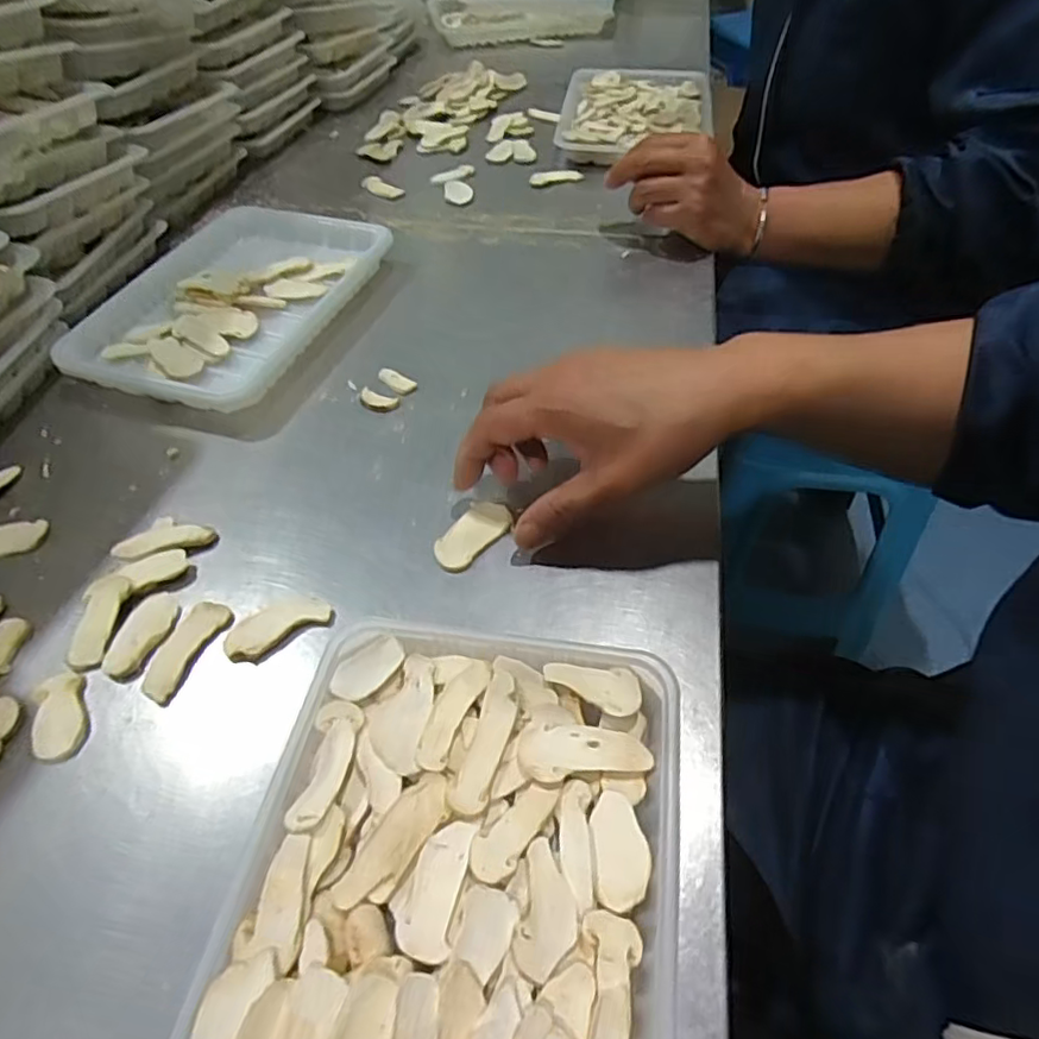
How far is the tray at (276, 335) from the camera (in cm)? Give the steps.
Edges: (52, 359), (391, 234)
True size ≈ 28.4 cm
Size in the image = √((391 - 52)² + (359 - 234)²) = 361 px
Focal length ≈ 670 px
Depth = focal length · true size / size in the image = 670 · 28.4 / 361 = 52.7 cm
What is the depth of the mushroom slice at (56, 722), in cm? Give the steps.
Edges: (60, 673), (60, 761)
True size ≈ 4.2 cm
Size in the image = 761 - 673 = 88 px
Depth = focal length · true size / size in the image = 670 · 4.2 / 88 = 32.0 cm
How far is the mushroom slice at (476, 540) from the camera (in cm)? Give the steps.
Edges: (440, 567), (503, 504)
True size ≈ 5.0 cm
Size in the image = √((503 - 440)² + (567 - 504)²) = 89 px
Depth = focal length · true size / size in the image = 670 · 5.0 / 89 = 37.6 cm
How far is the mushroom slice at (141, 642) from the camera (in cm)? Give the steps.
Edges: (172, 594), (107, 676)
True size ≈ 5.3 cm
Size in the image = √((172 - 107)² + (676 - 594)²) = 105 px
Depth = focal length · true size / size in the image = 670 · 5.3 / 105 = 33.8 cm
